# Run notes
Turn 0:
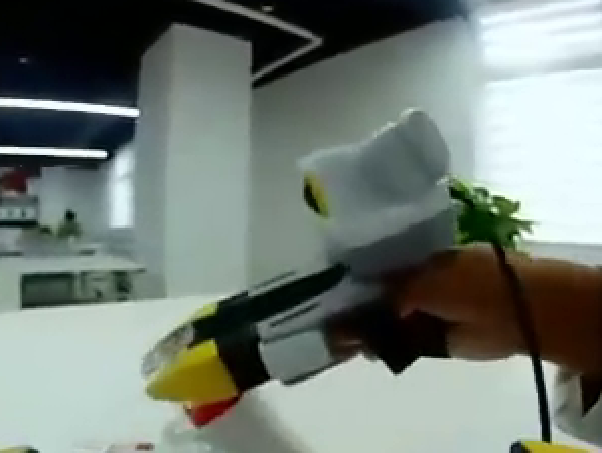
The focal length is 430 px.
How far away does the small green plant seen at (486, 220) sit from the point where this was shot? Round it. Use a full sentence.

Measured from the camera, the small green plant seen at (486, 220) is 4 ft away.

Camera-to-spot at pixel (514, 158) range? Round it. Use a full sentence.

The spot at pixel (514, 158) has a depth from the camera of 8 ft.

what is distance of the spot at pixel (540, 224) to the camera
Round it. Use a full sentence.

The spot at pixel (540, 224) has a depth from the camera of 8 ft.

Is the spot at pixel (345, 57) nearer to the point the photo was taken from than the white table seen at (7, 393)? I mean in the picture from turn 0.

No

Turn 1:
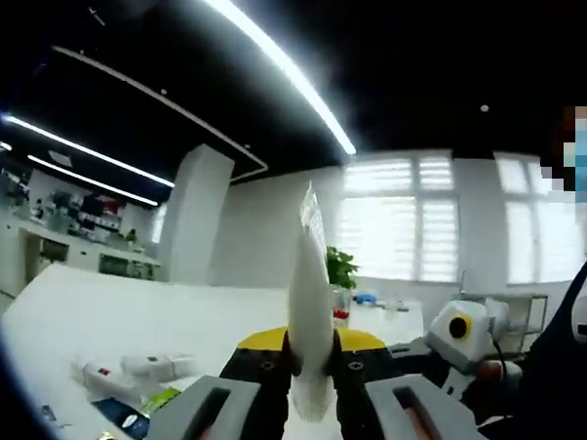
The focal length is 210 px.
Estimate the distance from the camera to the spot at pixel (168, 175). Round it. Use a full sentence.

The spot at pixel (168, 175) is at a depth of 13 ft.

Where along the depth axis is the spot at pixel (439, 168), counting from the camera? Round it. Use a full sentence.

As far as I can tell, the spot at pixel (439, 168) is 7 ft from the camera.

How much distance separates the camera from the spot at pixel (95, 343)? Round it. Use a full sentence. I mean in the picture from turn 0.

The range from the camera to the spot at pixel (95, 343) is 2 ft.

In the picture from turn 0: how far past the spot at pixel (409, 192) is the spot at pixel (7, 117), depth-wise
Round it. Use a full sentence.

Relative to the spot at pixel (409, 192), the spot at pixel (7, 117) is further back by 13 ft.

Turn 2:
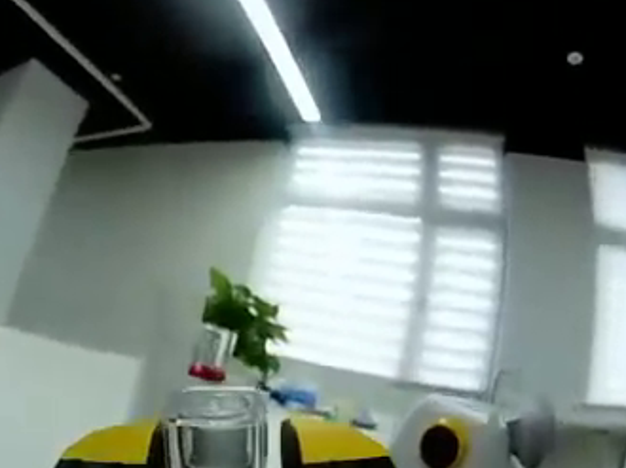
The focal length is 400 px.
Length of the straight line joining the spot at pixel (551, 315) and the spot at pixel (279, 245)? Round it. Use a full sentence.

Going straight from the spot at pixel (551, 315) to the spot at pixel (279, 245) covers 6 ft.

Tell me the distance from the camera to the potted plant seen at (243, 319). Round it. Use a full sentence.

The image puts the potted plant seen at (243, 319) at a depth of 4 ft.

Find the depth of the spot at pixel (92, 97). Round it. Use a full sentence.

The camera sees the spot at pixel (92, 97) at a depth of 10 ft.

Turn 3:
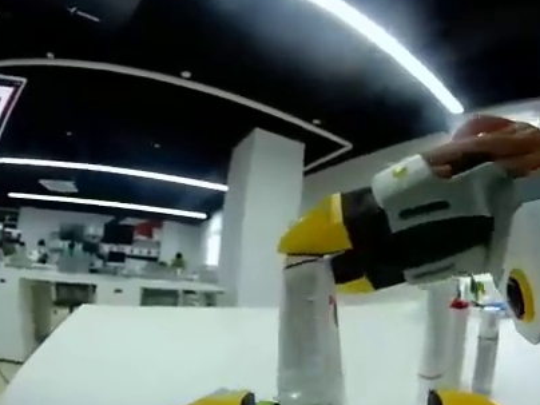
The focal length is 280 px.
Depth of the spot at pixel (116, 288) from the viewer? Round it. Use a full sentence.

The image puts the spot at pixel (116, 288) at a depth of 7 ft.

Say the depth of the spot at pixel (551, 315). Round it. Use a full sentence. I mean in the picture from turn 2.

The distance between the lens and the spot at pixel (551, 315) is 7 ft.

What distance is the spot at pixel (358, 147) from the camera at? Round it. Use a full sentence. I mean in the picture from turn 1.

The spot at pixel (358, 147) is at a depth of 9 ft.

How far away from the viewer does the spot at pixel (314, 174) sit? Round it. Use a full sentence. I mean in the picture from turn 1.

The spot at pixel (314, 174) has a depth from the camera of 11 ft.

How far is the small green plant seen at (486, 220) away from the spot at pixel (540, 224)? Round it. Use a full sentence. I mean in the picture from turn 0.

The actual distance between the small green plant seen at (486, 220) and the spot at pixel (540, 224) is close to 5 ft.

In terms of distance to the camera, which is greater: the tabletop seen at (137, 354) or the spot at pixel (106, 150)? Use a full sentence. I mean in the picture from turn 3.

Between the tabletop seen at (137, 354) and the spot at pixel (106, 150), the greater distance from the camera belongs to the spot at pixel (106, 150).

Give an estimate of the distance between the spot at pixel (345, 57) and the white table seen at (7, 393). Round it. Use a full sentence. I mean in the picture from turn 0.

The straight-line distance between the spot at pixel (345, 57) and the white table seen at (7, 393) is 12 ft.

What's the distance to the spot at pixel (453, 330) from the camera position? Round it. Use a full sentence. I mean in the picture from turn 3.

From the lens, the spot at pixel (453, 330) is about 1 ft away.

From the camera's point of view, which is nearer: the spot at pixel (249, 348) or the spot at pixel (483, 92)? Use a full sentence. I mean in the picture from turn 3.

Measured from the camera, the closer of the spot at pixel (249, 348) and the spot at pixel (483, 92) is the spot at pixel (249, 348).

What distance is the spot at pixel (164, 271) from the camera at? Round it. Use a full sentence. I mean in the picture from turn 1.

In camera coordinates, the spot at pixel (164, 271) has a depth of 8 ft.

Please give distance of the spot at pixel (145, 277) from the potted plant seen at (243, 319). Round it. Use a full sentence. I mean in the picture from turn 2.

The spot at pixel (145, 277) and the potted plant seen at (243, 319) sit about 7 ft from each other.

